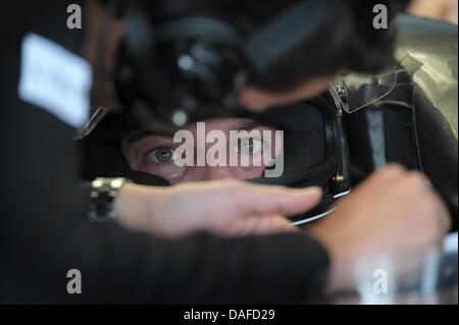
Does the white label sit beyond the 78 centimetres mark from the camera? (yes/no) No.
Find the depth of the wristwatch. About 64.5 centimetres.
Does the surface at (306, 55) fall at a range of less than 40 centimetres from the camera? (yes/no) No.
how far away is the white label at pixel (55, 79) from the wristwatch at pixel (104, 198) About 13.2 centimetres.
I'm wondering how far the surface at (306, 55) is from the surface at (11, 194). About 21.5 centimetres.
